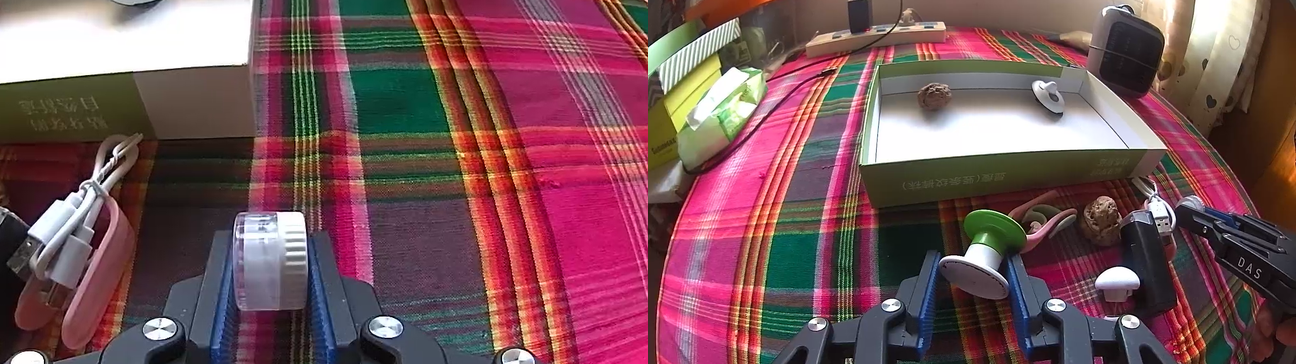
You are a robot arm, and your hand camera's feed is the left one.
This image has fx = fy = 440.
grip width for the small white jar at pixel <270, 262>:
1.9 cm
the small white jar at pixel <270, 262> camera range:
10.4 cm
